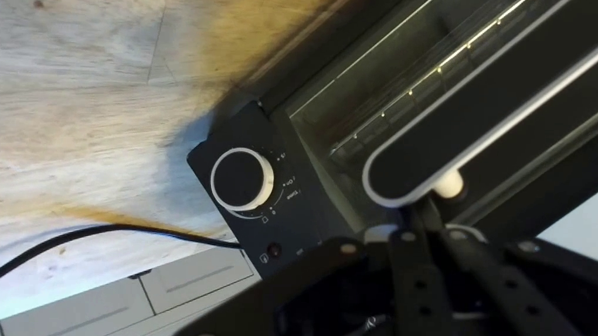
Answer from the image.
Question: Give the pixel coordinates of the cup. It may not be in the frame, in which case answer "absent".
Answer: absent

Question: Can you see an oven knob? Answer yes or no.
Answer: yes

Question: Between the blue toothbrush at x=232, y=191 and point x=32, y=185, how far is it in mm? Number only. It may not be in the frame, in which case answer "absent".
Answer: absent

